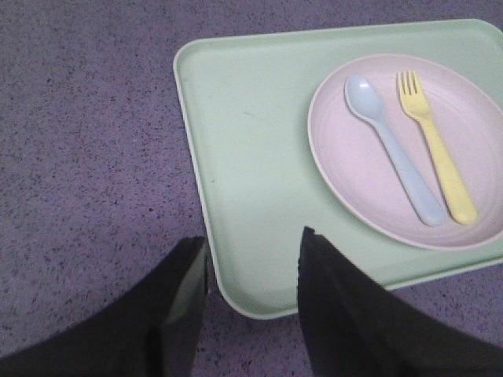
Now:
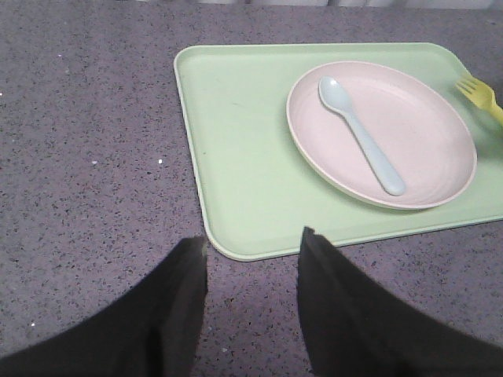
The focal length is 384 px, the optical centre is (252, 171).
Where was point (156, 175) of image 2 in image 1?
[159, 212]
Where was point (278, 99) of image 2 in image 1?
[296, 103]
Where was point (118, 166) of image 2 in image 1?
[115, 203]
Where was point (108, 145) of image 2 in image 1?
[103, 177]
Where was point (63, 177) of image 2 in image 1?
[53, 221]
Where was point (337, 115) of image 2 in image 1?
[365, 123]
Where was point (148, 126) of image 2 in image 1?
[148, 149]
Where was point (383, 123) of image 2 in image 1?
[418, 131]
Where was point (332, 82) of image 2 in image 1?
[361, 82]
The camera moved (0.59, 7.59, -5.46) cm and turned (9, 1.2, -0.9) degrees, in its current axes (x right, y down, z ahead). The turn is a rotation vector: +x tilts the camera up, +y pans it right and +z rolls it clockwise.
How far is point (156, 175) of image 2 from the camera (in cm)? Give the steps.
Match in image 1: (159, 212)
Lens distortion: small
Corrected for the turn = (159, 212) rotated by (-9, -1.2, 0.9) degrees = (146, 273)
Shift in y = 273 − 175 = 98 px
Pixels from centre = 273 − 171 = 102 px
Depth = (focal length × move down − pixels from centre × move ahead) / shift = (384 × 7.59 − 102 × (-5.46)) / 98 = (2914.56 − (-556.92)) / 98 = 3471.48 / 98 = 35.4 cm
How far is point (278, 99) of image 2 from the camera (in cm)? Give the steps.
Match in image 1: (296, 103)
Lens distortion: small
Corrected for the turn = (296, 103) rotated by (-9, -1.2, 0.9) degrees = (288, 165)
Shift in y = 165 − 99 = 66 px
Pixels from centre = 165 − 171 = -6 px
Depth = (focal length × move down − pixels from centre × move ahead) / shift = (384 × 7.59 − (-6) × (-5.46)) / 66 = (2914.56 − 32.76) / 66 = 2881.8 / 66 = 43.7 cm
